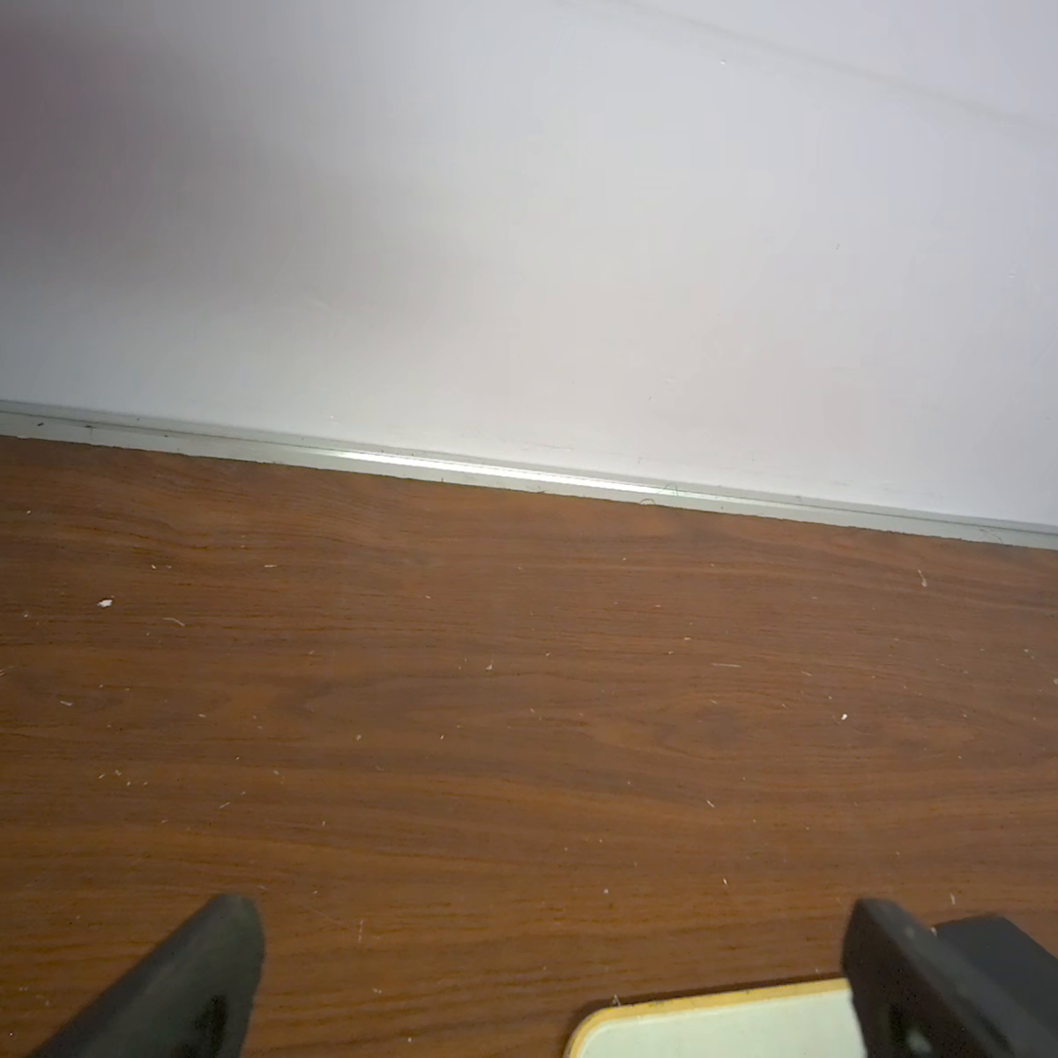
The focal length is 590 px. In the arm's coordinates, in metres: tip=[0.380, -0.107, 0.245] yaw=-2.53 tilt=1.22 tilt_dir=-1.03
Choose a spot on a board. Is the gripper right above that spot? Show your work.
Board: pixel (711, 1016)
Spot straight below the gripper: below the picture
Offset right in the picture ≈ 0.122 m
Offset up in the picture ≈ 0.017 m
Picture right, in the arm's axes = (cos(yaw), sin(yaw)) = (cos(-2.53), sin(-2.53)) = (-0.819, -0.574)
Picture up, in the arm's axes = (-sin(yaw), cos(yaw)) = (0.574, -0.819)
Move = offset right · picture right + offset up · picture up = 0.122 · (-0.819, -0.574) + 0.017 · (0.574, -0.819) = (-0.090, -0.084) m
New position = tip + move = (0.380, -0.107) + (-0.090, -0.084) = (0.290, -0.191) m
Distance to move = √((-0.090)² + (-0.084)²) = 0.123 m
Lined up (within 0.02 m)? 0.123 ≥ 0.02, so no
